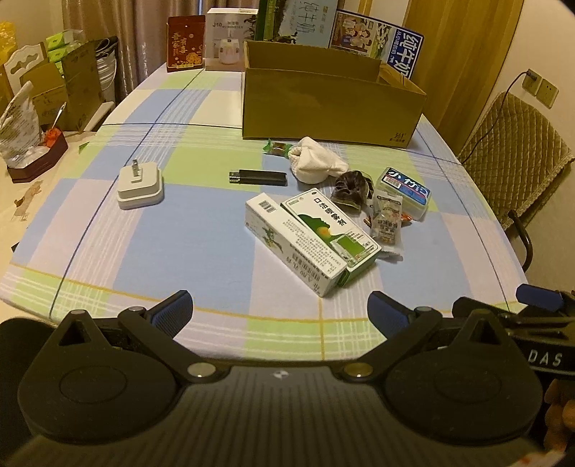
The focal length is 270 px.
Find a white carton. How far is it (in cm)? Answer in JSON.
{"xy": [302, 252], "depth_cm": 25.9}
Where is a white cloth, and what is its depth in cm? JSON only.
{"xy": [312, 162], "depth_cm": 34.9}
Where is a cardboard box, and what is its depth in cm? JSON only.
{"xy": [298, 91], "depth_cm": 38.5}
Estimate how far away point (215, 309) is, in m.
0.248
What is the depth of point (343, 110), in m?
0.421
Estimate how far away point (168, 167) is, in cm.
37.6
